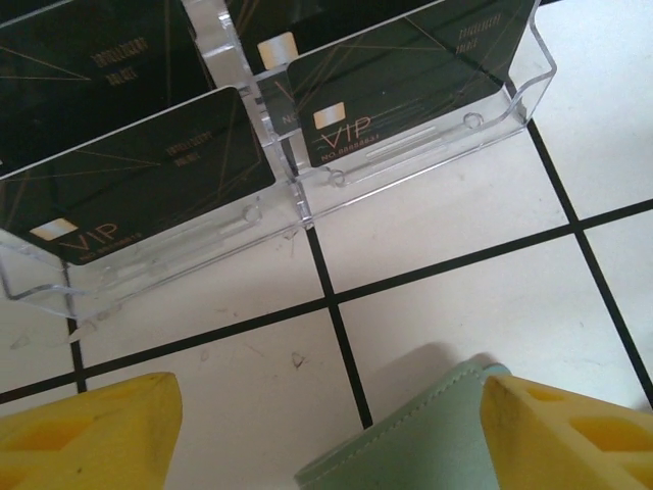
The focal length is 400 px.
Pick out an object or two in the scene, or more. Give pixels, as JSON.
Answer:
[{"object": "clear plastic slotted rack", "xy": [408, 155]}]

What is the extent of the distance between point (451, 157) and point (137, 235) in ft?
0.42

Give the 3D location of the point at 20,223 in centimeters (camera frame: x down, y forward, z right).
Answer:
(-0.8, 12.6, -9.6)

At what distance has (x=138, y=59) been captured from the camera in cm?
11.3

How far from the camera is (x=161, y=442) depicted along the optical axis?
0.278 feet

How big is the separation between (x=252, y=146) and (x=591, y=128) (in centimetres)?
13.8

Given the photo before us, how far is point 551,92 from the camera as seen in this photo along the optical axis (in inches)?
6.64

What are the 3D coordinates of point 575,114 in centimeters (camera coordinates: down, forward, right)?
(-5.5, 16.6, 10.4)

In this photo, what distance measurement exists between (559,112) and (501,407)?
0.445 ft

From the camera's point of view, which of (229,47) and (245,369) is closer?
(229,47)

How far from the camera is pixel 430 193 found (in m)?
0.16

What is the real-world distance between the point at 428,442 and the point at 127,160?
136mm

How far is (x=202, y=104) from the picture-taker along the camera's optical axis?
0.375 feet

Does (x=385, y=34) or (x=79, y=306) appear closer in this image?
(x=385, y=34)

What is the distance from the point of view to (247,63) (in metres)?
0.12

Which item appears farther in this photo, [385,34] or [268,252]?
[268,252]

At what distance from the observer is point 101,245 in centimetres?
15.2

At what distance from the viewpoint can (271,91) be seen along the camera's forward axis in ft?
0.40
